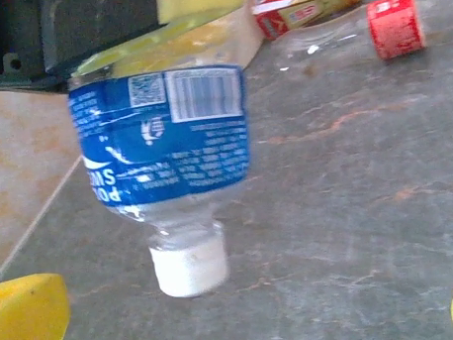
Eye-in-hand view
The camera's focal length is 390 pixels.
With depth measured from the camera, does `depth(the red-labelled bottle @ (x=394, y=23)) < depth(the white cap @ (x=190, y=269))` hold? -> No
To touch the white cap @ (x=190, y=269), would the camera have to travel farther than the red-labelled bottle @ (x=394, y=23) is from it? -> No
